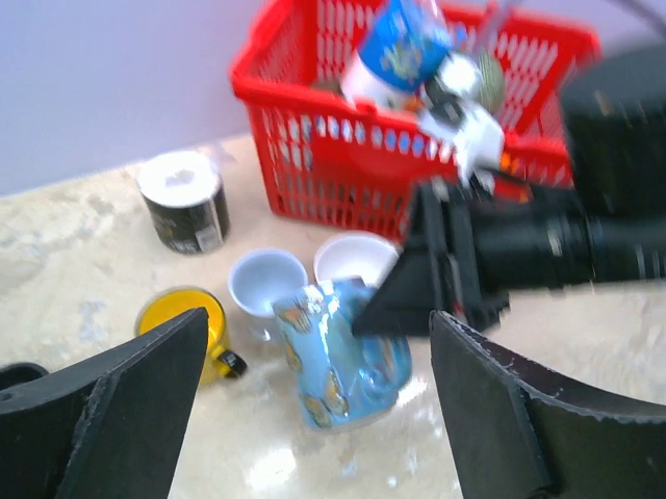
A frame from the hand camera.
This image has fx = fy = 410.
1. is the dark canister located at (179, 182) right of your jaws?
No
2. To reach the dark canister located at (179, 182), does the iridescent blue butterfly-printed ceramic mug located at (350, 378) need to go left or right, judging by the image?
Left
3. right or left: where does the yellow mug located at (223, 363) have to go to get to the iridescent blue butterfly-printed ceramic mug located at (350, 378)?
Right
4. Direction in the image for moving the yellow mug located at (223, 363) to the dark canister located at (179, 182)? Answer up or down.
Up
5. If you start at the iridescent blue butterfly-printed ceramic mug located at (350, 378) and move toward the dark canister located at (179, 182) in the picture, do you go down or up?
Up
